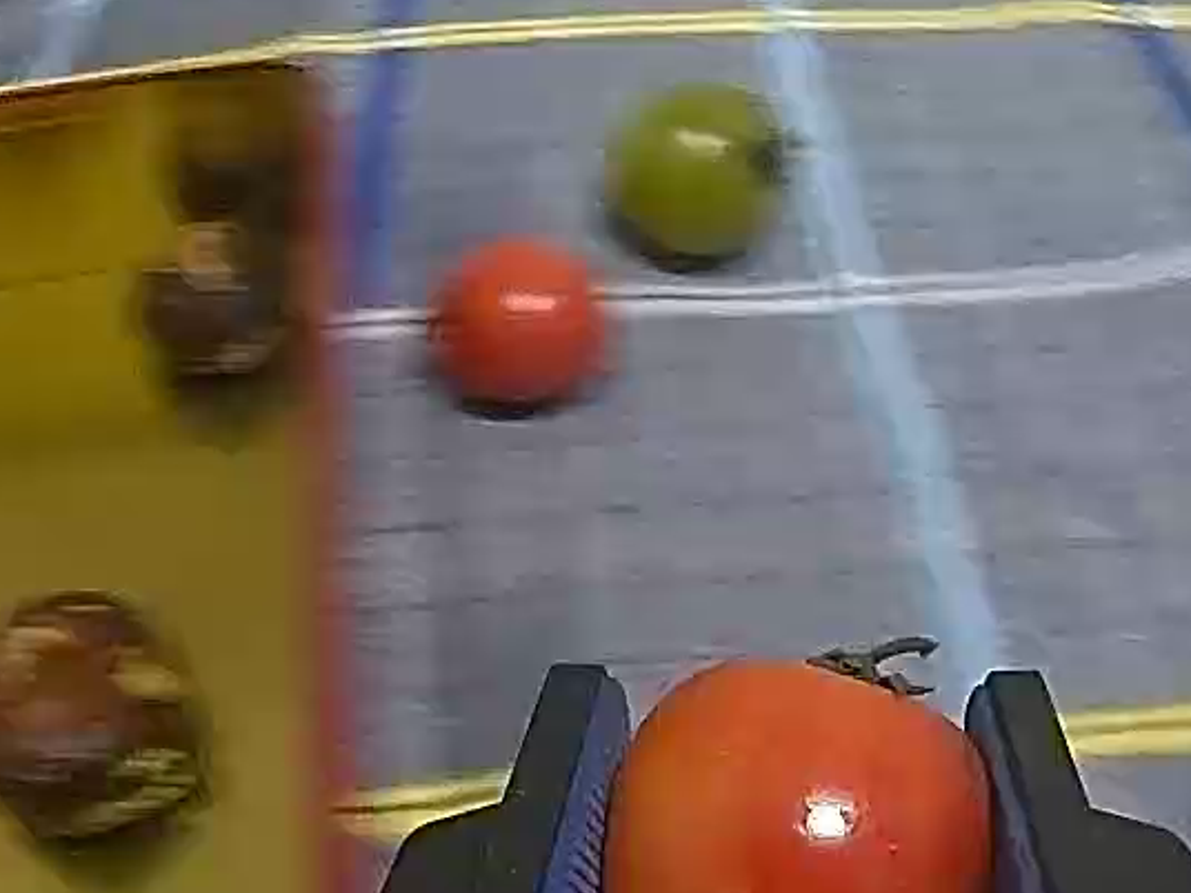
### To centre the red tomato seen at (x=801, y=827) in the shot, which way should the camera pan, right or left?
right

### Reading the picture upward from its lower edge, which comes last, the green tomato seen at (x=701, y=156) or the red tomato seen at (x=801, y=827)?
the green tomato

